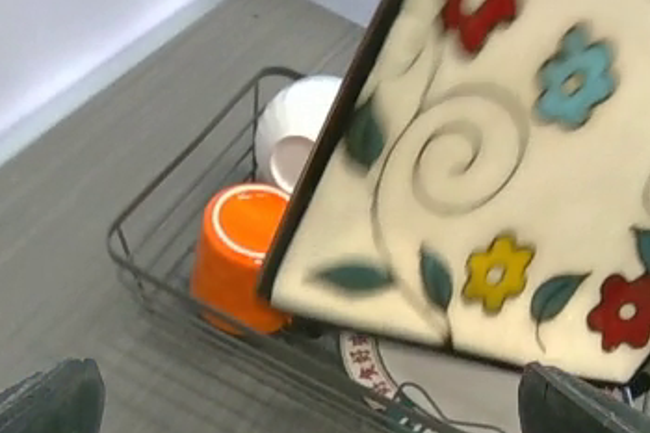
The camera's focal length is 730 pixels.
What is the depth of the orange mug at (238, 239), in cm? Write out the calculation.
Real size ≈ 9.9 cm
Opposite edges: (238, 186), (240, 320)
Size in pixels = sqrt((240 - 238)^2 + (320 - 186)^2) = 134 px
Depth = focal length * real size / size in pixels = 730 * 9.9 / 134 = 53.9 cm
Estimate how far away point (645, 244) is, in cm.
31.5
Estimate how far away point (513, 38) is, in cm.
24.6
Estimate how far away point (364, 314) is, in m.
0.28
